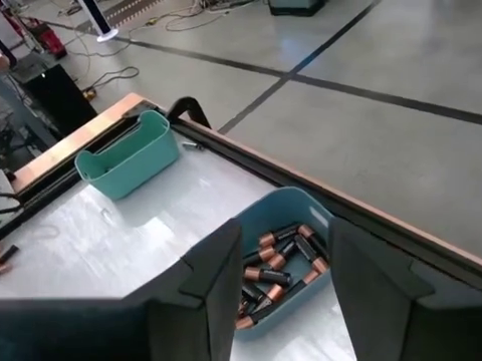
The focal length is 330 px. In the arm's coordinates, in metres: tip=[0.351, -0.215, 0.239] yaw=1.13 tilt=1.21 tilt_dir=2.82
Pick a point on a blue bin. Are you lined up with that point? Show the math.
Blue bin: at (310, 217)
Going straight down, the gripper lands: below the image
Offset right in the image ≈ -0.008 m
Offset up in the image ≈ 0.167 m
Image right, in the arm's axes = (cos(yaw), sin(yaw)) = (cos(1.13), sin(1.13)) = (0.427, 0.904)
Image up, in the arm's axes = (-sin(yaw), cos(yaw)) = (-0.904, 0.427)
Move = offset right * image right + offset up * image up = -0.008 * (0.427, 0.904) + 0.167 * (-0.904, 0.427) = (-0.154, 0.064) m
Target = tip + move = (0.351, -0.215) + (-0.154, 0.064) = (0.197, -0.151) m
Distance to move = sqrt((-0.154)^2 + 0.064^2) = 0.167 m
Lined up (within 0.02 m)? 0.167 >= 0.02, so no
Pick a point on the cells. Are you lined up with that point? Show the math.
Cells: at (273, 266)
Going straight down, the gripper lands: below the image
Offset right in the image ≈ -0.057 m
Offset up in the image ≈ 0.125 m
Image right, in the arm's axes = (cos(yaw), sin(yaw)) = (cos(1.13), sin(1.13)) = (0.427, 0.904)
Image up, in the arm's axes = (-sin(yaw), cos(yaw)) = (-0.904, 0.427)
Move = offset right * image right + offset up * image up = -0.057 * (0.427, 0.904) + 0.125 * (-0.904, 0.427) = (-0.137, 0.002) m
Target = tip + move = (0.351, -0.215) + (-0.137, 0.002) = (0.214, -0.213) m
Distance to move = sqrt((-0.137)^2 + 0.002^2) = 0.137 m
Lined up (within 0.02 m)? 0.137 >= 0.02, so no
